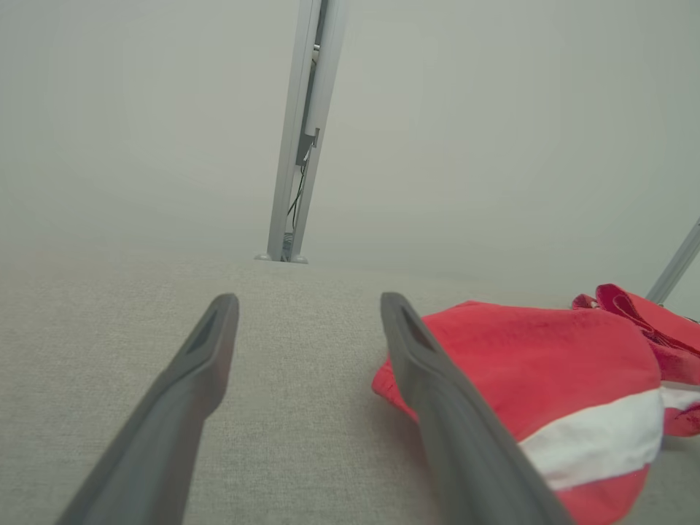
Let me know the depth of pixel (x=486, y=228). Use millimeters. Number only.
850
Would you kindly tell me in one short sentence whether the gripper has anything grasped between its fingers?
The gripper's fingers are open, and nothing appears to be grasped between them.
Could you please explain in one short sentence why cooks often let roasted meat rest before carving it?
Resting lets the juices settle back through the meat, so less is lost when it is carved.
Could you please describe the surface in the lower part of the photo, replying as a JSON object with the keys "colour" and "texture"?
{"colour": "light grey", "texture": "finely speckled"}
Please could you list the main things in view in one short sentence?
In view are two grey gripper fingers, red and white fabric, a pale speckled surface, metal posts and some thin cables.
